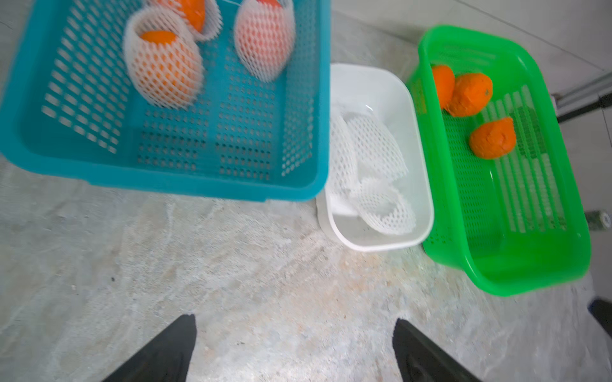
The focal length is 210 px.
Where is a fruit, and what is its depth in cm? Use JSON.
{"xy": [494, 137], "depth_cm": 37.4}
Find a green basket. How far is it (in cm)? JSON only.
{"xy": [511, 229], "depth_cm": 40.3}
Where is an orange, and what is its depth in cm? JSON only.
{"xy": [443, 72], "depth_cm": 34.2}
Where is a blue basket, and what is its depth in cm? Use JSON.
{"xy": [245, 146], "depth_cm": 30.0}
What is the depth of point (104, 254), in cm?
23.6
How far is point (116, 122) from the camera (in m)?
0.248
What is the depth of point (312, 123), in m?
0.237
